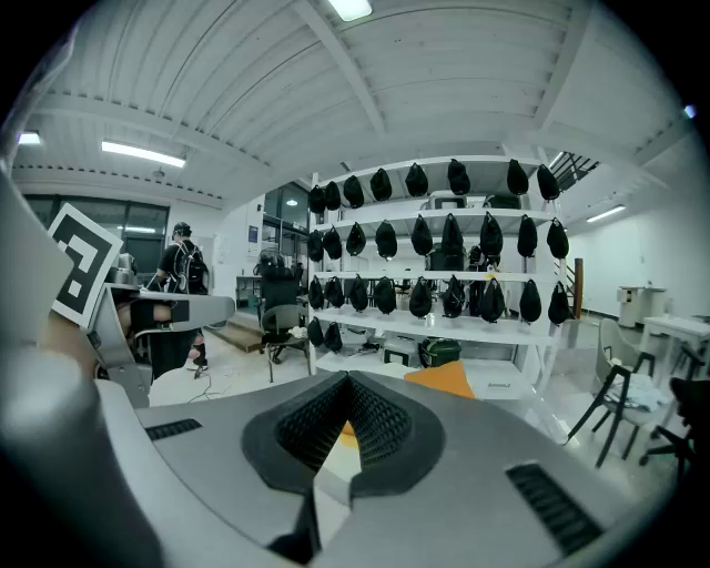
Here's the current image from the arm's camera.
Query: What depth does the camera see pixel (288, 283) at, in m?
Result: 2.309 m.
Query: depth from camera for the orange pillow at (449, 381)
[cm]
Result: 78.2 cm.
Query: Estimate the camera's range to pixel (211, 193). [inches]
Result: 106.5 in.
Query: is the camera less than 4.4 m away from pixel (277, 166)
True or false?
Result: True.
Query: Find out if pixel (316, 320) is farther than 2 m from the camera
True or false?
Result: False.
